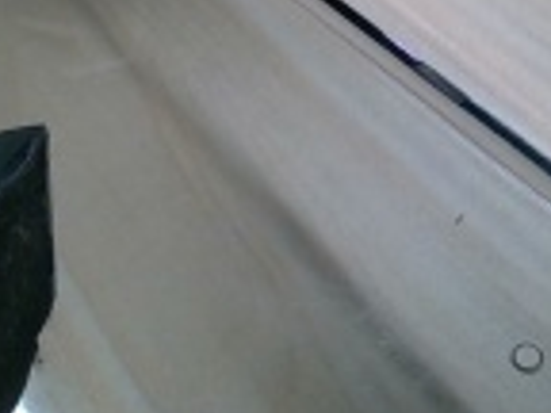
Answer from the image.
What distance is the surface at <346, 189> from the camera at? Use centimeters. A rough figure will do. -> 15 cm
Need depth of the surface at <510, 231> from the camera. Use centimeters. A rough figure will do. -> 14 cm
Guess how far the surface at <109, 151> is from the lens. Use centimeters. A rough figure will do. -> 17 cm
